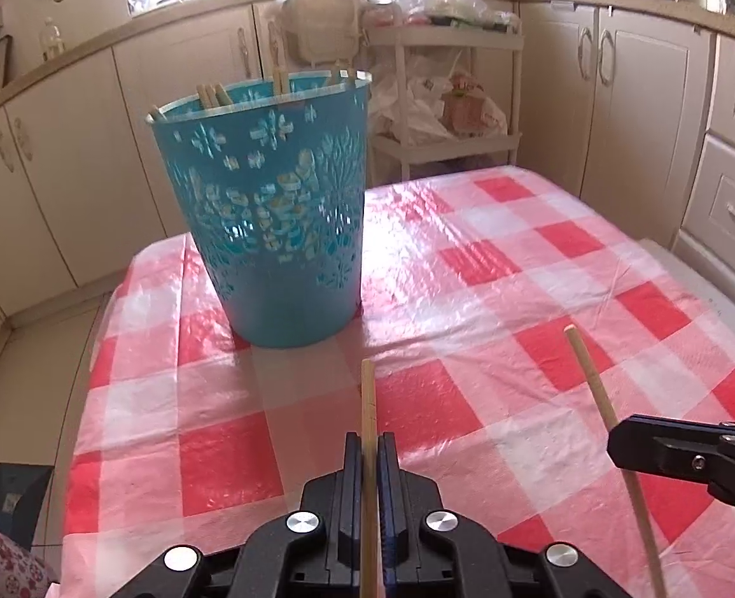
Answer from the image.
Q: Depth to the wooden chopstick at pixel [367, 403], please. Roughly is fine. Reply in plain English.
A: It's about 14 cm away.
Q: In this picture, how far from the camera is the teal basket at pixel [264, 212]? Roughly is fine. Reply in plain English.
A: 18 cm from the camera.
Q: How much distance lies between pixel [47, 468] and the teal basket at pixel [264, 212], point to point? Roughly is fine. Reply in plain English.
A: 89 cm
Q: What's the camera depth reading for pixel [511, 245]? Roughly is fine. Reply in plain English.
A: Close to 34 cm.
